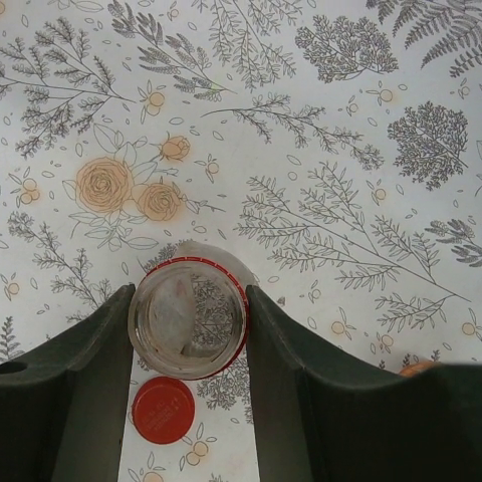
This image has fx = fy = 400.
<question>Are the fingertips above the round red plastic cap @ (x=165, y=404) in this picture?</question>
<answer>Yes</answer>
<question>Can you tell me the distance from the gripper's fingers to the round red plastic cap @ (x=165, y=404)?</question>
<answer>Approximately 130 millimetres</answer>
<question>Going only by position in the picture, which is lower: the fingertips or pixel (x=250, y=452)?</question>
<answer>Pixel (x=250, y=452)</answer>
